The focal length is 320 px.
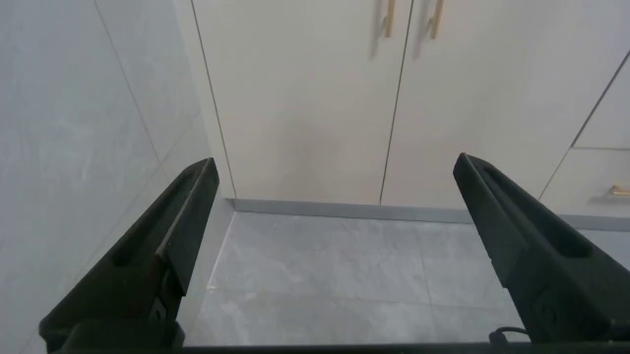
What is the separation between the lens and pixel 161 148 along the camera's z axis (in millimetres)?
584

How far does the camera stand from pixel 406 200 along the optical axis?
842mm

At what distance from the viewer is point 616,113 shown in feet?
2.086

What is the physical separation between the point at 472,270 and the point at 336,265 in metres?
0.360

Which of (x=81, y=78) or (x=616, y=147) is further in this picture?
(x=616, y=147)

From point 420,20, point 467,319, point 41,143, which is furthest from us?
point 467,319

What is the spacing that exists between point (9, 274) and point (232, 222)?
635 millimetres

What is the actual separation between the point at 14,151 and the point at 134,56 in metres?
0.242

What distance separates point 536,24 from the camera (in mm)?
543

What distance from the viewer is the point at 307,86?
2.167 ft

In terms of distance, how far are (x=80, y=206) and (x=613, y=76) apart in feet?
3.041

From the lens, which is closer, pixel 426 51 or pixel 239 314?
pixel 426 51

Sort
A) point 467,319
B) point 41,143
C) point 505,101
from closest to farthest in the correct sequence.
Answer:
point 41,143
point 505,101
point 467,319

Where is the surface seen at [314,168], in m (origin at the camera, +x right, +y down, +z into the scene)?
(0.005, -0.037, 0.801)

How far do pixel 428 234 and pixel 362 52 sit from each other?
0.566 meters

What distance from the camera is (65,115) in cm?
37.6

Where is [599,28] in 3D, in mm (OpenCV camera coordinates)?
(502, -273, 537)

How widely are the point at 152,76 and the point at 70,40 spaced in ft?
0.534

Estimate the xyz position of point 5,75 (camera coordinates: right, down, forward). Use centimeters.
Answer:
(-30.1, -10.7, 30.4)

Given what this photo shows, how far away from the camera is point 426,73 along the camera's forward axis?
2.034 ft

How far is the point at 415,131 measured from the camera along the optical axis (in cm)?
70.7

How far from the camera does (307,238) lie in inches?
36.34

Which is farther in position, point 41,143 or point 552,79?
point 552,79
